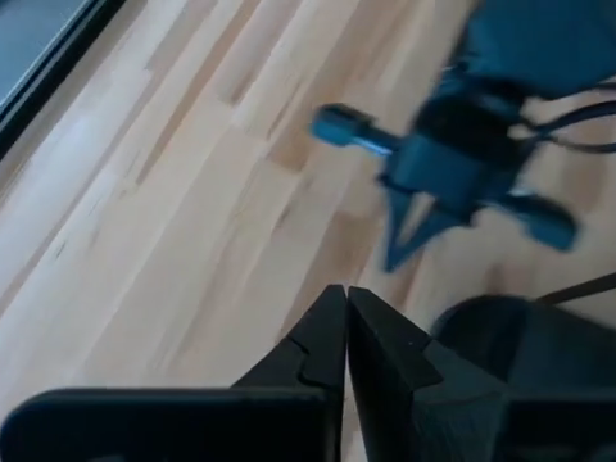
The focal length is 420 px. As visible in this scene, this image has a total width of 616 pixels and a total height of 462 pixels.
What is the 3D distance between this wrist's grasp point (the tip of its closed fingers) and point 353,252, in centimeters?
26.1

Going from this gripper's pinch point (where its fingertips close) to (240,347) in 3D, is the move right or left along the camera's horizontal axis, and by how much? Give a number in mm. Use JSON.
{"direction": "left", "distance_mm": 67}

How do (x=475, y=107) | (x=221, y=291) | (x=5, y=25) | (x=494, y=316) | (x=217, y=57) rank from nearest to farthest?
(x=475, y=107) < (x=494, y=316) < (x=221, y=291) < (x=217, y=57) < (x=5, y=25)

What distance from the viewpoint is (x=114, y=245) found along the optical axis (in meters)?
0.38

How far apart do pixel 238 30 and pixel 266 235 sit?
0.24 meters

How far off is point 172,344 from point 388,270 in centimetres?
18.8

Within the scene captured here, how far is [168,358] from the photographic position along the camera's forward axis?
34.1cm

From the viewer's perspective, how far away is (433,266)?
36.2 cm

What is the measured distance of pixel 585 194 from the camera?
38.0 centimetres

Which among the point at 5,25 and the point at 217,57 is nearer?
the point at 217,57

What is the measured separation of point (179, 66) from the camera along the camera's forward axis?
1.453ft

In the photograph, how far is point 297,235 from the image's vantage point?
14.77 inches

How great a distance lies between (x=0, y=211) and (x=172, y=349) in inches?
8.51

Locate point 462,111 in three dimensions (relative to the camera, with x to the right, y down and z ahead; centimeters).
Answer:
(8.9, -6.9, 23.7)

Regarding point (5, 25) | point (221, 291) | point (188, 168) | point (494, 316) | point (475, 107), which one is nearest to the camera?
point (475, 107)

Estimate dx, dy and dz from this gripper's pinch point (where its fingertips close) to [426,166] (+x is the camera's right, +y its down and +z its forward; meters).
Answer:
(0.058, -0.058, 0.136)

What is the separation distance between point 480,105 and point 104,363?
1.110 ft

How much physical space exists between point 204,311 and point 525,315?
0.841 feet

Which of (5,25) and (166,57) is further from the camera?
(5,25)

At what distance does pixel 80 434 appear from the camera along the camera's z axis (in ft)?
0.12

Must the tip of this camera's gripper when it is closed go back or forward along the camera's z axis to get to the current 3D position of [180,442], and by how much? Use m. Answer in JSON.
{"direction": "back", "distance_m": 0.073}

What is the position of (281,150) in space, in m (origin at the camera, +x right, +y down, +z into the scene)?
(-0.025, -0.078, 0.406)

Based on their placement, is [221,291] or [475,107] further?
[221,291]

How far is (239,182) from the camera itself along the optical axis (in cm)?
39.4

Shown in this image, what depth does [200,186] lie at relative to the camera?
39.4 cm

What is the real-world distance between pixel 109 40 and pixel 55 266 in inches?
10.03

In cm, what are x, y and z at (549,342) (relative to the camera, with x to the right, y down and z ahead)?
(17.2, 7.9, 28.9)
